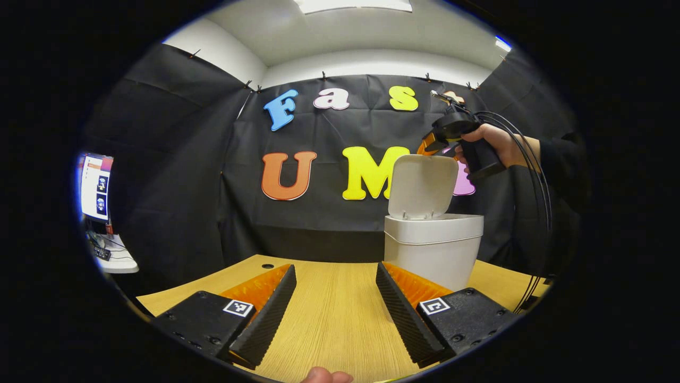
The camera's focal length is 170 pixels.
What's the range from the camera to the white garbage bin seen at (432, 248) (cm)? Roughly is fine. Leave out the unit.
24
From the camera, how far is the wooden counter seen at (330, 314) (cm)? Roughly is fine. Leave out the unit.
32
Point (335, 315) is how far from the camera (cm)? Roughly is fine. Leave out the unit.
32
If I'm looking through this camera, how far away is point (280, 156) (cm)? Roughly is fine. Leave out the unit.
82
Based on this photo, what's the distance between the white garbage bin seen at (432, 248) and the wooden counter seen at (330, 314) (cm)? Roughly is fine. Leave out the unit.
30
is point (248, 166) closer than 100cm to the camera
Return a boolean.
True
